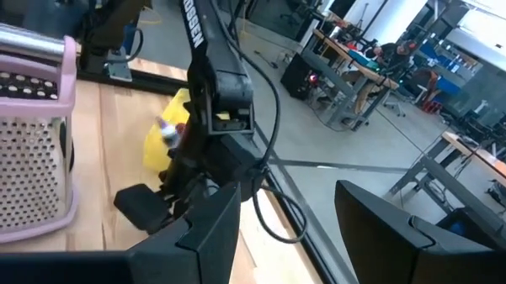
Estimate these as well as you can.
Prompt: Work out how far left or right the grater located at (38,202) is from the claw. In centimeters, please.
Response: 29.0 centimeters left

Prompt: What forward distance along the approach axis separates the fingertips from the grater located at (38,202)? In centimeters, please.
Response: 19.1 centimeters

